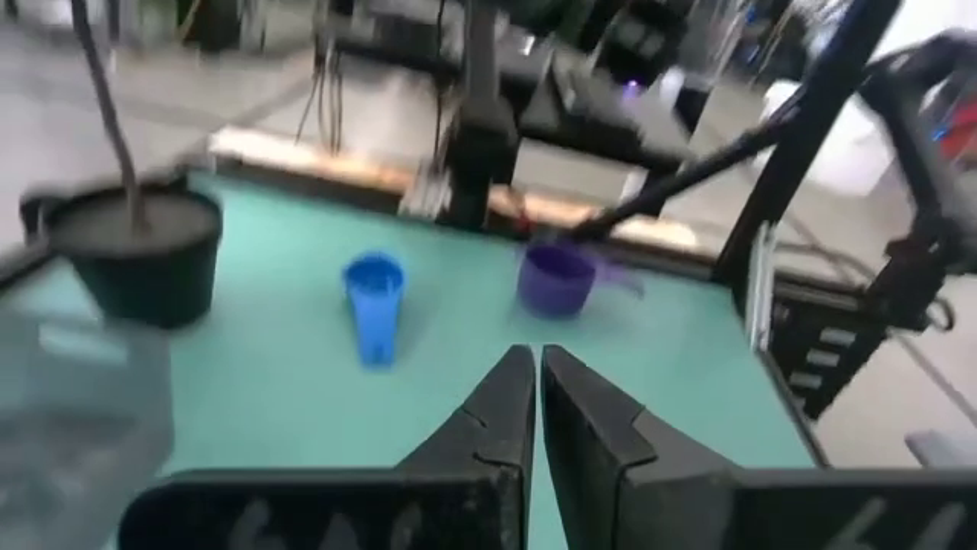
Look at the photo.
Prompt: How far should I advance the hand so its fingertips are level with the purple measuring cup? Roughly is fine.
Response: 42 cm

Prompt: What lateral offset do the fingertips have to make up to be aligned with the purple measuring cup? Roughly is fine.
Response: right: 6 cm

